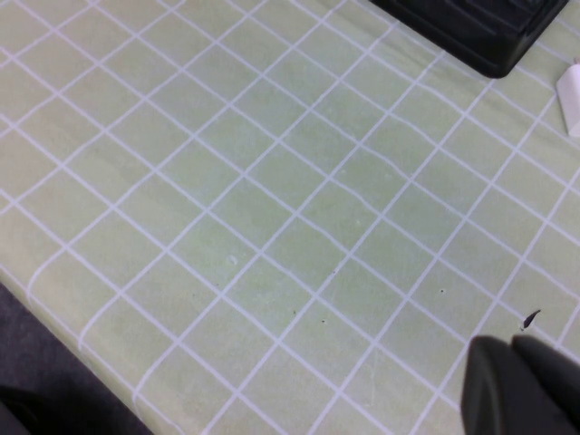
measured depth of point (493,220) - 40.6 cm
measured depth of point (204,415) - 32.7 cm
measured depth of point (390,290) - 37.4 cm
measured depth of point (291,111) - 42.8 cm
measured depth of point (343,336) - 35.6 cm
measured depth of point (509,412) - 8.7 cm
